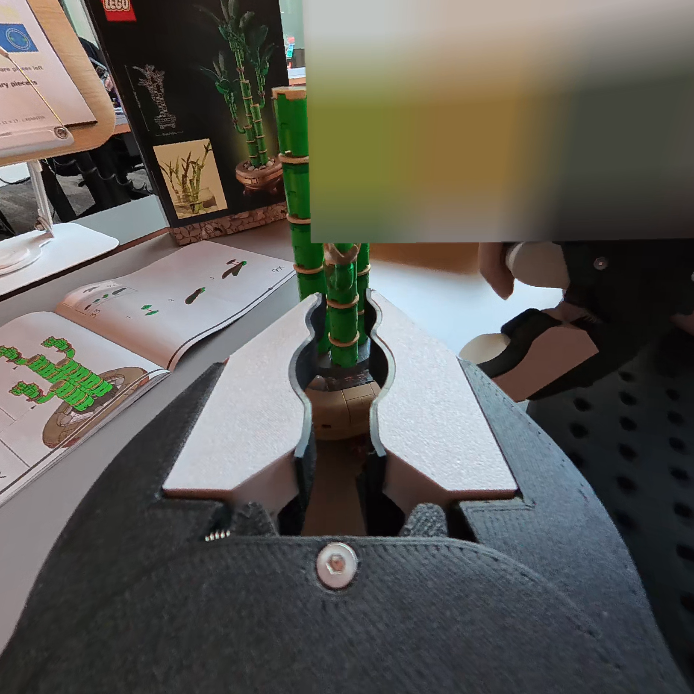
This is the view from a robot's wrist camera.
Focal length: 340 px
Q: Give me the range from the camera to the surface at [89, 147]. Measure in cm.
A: 38 cm.
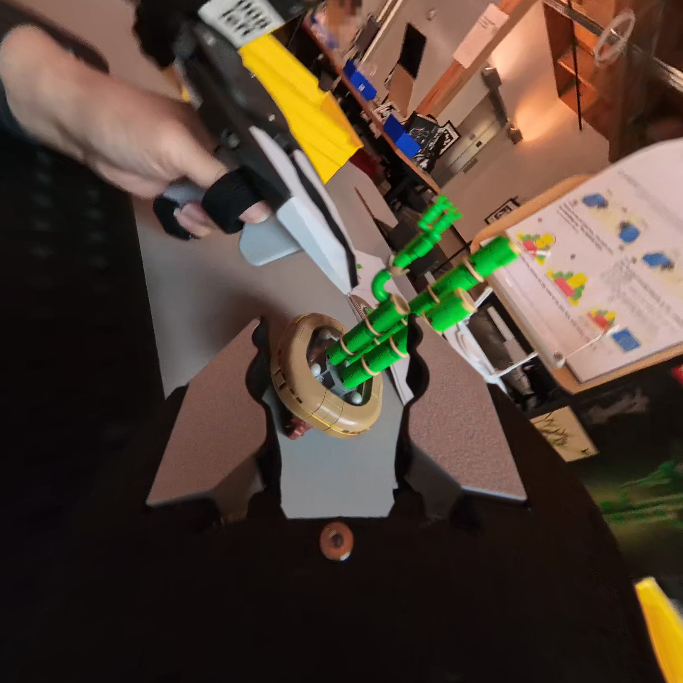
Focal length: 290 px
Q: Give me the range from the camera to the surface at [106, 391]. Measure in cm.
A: 14 cm.
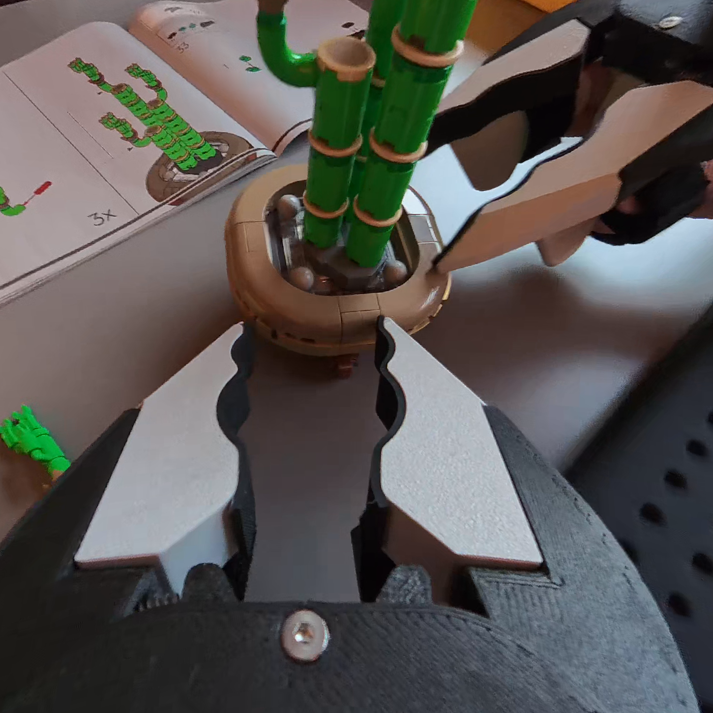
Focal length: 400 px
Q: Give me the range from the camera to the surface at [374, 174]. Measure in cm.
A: 13 cm.
